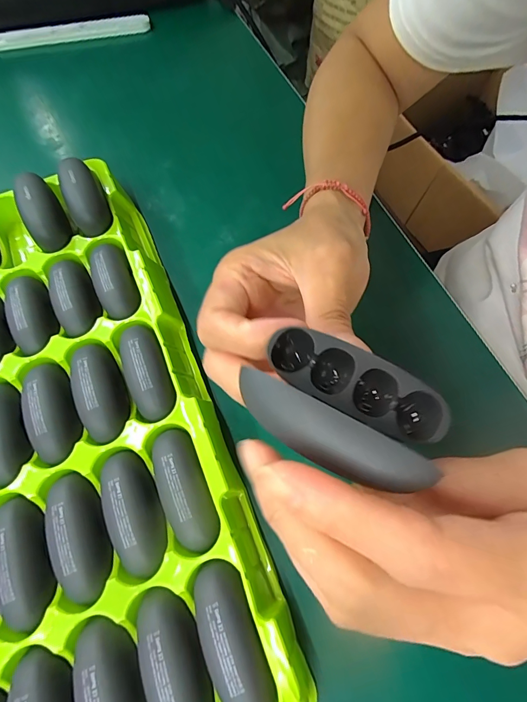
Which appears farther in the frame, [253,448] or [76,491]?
[76,491]

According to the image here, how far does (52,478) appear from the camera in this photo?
0.203 metres

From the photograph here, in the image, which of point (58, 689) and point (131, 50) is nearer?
point (58, 689)

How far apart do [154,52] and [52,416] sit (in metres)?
0.436

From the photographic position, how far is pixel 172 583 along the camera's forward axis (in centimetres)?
17.6

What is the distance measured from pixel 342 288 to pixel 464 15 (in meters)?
0.203

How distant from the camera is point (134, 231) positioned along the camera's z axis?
0.292 m

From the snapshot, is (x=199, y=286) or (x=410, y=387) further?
(x=199, y=286)

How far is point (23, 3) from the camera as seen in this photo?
40.4cm

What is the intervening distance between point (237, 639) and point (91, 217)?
27.7 cm

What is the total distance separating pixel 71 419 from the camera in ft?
0.711

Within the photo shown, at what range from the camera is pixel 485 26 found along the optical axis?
0.747 ft

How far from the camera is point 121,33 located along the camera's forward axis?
427mm

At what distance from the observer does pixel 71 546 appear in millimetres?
181

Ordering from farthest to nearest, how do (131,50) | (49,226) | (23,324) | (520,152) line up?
(520,152) → (131,50) → (49,226) → (23,324)

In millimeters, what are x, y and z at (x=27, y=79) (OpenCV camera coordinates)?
(-277, -317, 441)

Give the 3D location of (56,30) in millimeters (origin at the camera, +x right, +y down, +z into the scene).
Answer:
(-231, -356, 421)

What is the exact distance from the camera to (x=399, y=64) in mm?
286

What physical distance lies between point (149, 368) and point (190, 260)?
0.371 feet

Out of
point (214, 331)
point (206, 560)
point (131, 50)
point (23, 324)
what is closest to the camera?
point (214, 331)

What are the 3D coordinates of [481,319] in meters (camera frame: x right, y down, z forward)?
(0.198, -0.027, 0.332)

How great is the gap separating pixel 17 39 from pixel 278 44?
1.087 meters

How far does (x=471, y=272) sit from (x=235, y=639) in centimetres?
36.5
